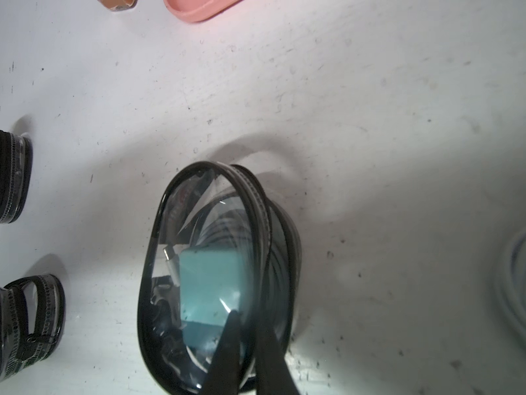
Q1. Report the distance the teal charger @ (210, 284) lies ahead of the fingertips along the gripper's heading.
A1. 1.3 centimetres

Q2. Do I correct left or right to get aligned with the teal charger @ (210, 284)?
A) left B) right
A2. A

